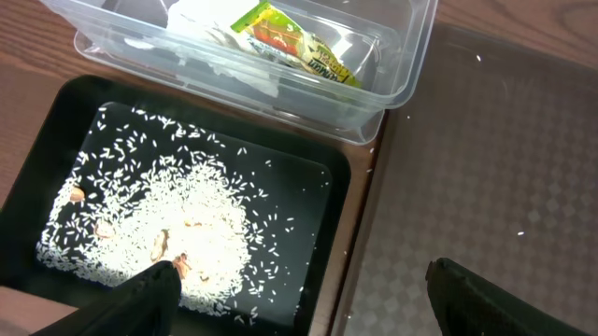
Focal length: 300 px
Prompt: Which direction and how far sideways to align the fingertips with the black tray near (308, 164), in millimeters?
Response: Something like 8 millimetres to the right.

Prompt: How much more must the gripper move forward for its fingers to be level with the black tray, in millimeters?
Response: The black tray is 209 millimetres ahead.

